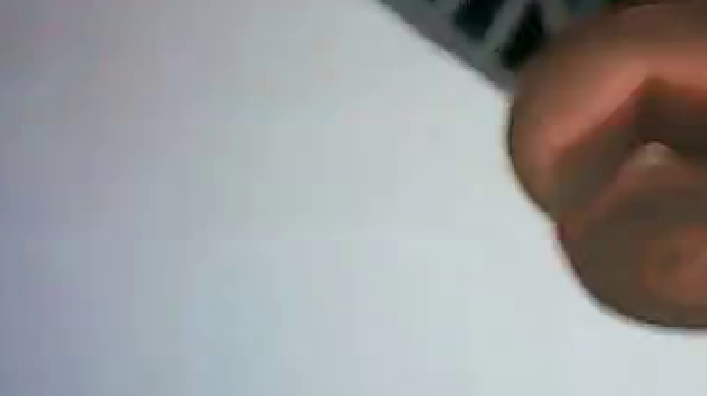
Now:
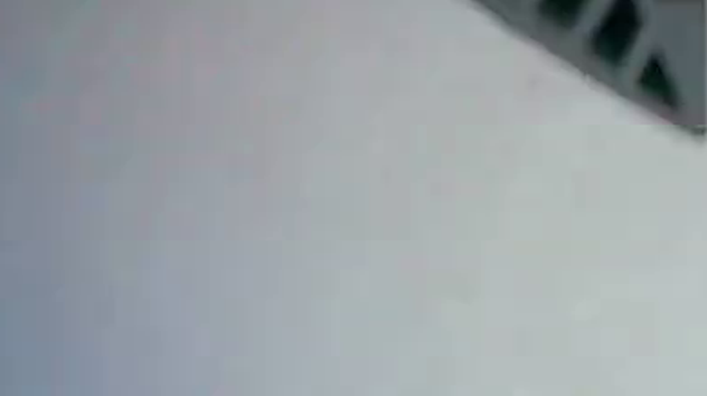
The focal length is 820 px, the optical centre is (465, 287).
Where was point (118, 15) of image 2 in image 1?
[163, 289]
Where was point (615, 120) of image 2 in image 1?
[492, 292]
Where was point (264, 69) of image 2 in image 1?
[263, 307]
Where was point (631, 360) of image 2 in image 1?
out of view
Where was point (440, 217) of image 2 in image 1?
[392, 386]
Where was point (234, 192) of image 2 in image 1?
out of view
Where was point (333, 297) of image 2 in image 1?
out of view
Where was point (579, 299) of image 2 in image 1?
out of view
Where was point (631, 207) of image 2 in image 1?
[509, 352]
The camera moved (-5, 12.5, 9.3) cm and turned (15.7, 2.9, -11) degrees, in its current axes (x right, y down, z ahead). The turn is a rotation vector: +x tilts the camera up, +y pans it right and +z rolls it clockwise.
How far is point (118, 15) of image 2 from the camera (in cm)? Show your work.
In image 1: (163, 289)
Lens distortion: small
With the camera's turn undone = (163, 289) rotated by (-15.7, -2.9, 11) degrees = (88, 454)
Shift in y = 454 - 15 = 439 px
Pixels from centre = 454 - 287 = 167 px
Depth = (focal length · move down - pixels from centre · move ahead) / shift = (820 · 12.5 - 167 · 9.3) / 439 = (10250 - 1553.1) / 439 = 8696.9 / 439 = 19.8 cm
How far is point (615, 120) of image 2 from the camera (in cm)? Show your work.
In image 1: (492, 292)
Lens distortion: small
With the camera's turn undone = (492, 292) rotated by (-15.7, -2.9, 11) degrees = (427, 523)
Shift in y = 523 - 120 = 403 px
Pixels from centre = 523 - 287 = 236 px
Depth = (focal length · move down - pixels from centre · move ahead) / shift = (820 · 12.5 - 236 · 9.3) / 403 = (10250 - 2194.8) / 403 = 8055.2 / 403 = 20.0 cm
